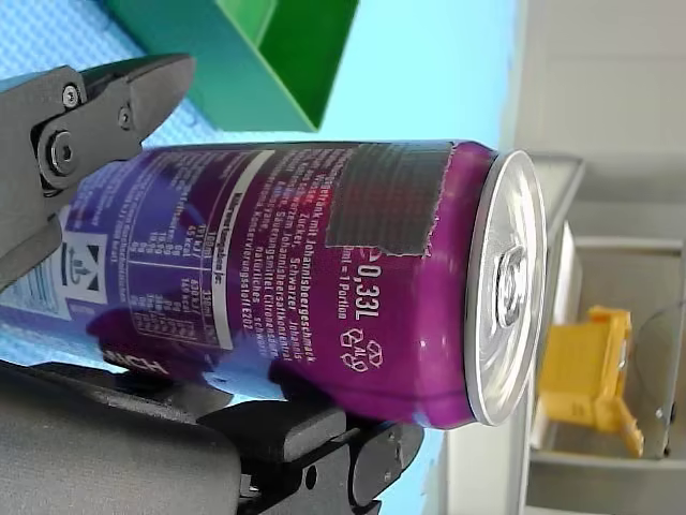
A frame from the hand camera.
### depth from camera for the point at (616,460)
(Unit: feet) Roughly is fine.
I'd say 4 ft.

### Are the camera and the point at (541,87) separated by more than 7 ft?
no

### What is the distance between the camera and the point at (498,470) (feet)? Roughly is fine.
That's 4 ft.

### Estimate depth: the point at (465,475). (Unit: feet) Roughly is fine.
It's 4 ft away.

